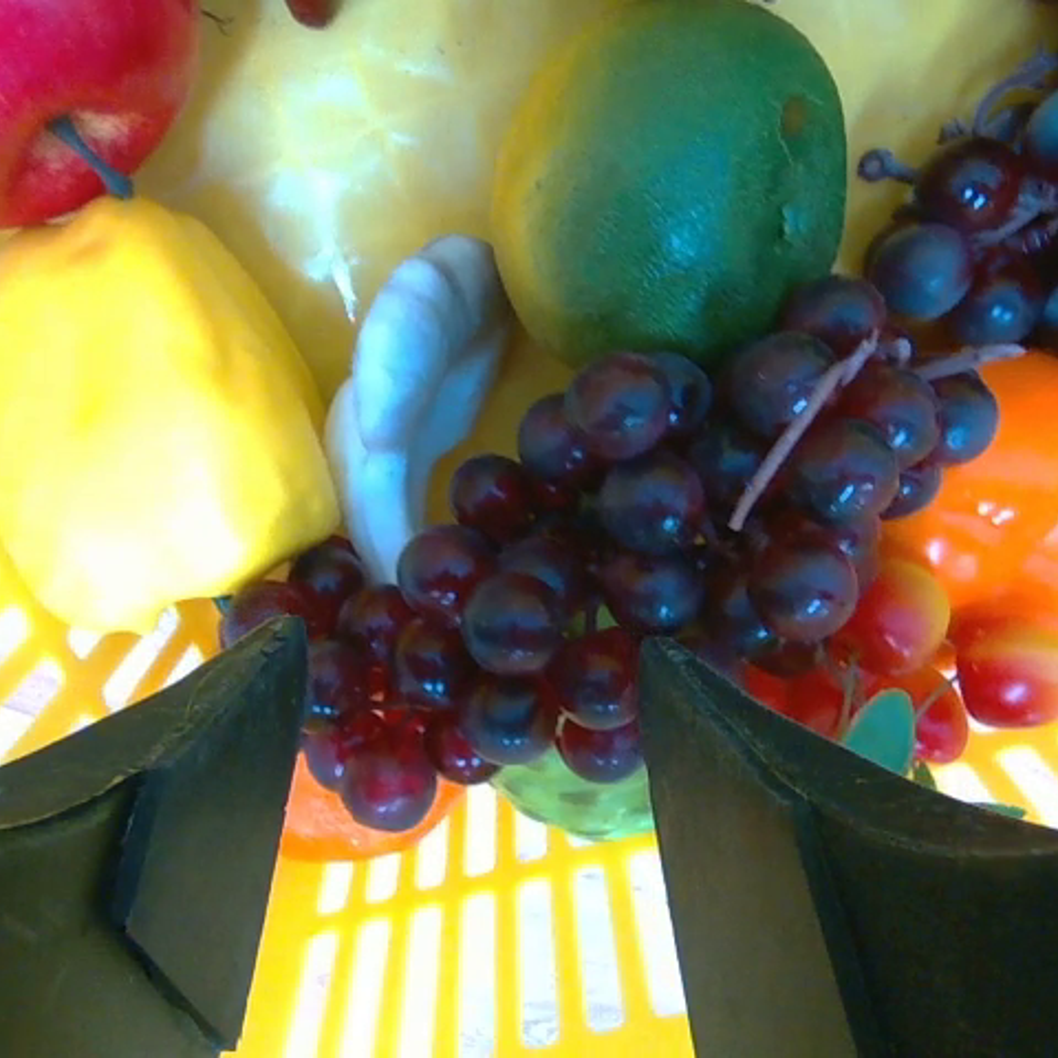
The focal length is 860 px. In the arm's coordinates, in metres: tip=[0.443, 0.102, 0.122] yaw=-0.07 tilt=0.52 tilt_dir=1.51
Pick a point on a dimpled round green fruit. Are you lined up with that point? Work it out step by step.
Dimpled round green fruit: pixel (671, 181)
Going straight down, the gripper lands at: (467, 640)
Error right in the image ~ 0.034 m
Error up in the image ~ 0.076 m
Image right, in the arm's axes = (cos(yaw), sin(yaw)) = (cos(-0.07), sin(-0.07)) = (0.998, -0.070)
Image up, in the arm's axes = (-sin(yaw), cos(yaw)) = (0.070, 0.998)
Move = error right * image right + error up * image up = 0.034 * (0.998, -0.070) + 0.076 * (0.070, 0.998) = (0.039, 0.073) m
New position = tip + move = (0.443, 0.102) + (0.039, 0.073) = (0.482, 0.175) m
Distance to move = sqrt(0.039**2 + 0.073**2) = 0.083 m
Lined up (within 0.02 m)? 0.083 >= 0.02, so no
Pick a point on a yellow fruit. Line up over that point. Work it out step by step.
Yellow fruit: pixel (153, 457)
Going straight down, the gripper lands at: (467, 640)
Error right in the image ~ -0.065 m
Error up in the image ~ 0.023 m
Image right, in the arm's axes = (cos(yaw), sin(yaw)) = (cos(-0.07), sin(-0.07)) = (0.998, -0.070)
Image up, in the arm's axes = (-sin(yaw), cos(yaw)) = (0.070, 0.998)
Move = error right * image right + error up * image up = -0.065 * (0.998, -0.070) + 0.023 * (0.070, 0.998) = (-0.063, 0.028) m
New position = tip + move = (0.443, 0.102) + (-0.063, 0.028) = (0.380, 0.130) m
Distance to move = sqrt((-0.063)**2 + 0.028**2) = 0.069 m
Lined up to begin with (within 0.02 m)? 0.069 >= 0.02, so no
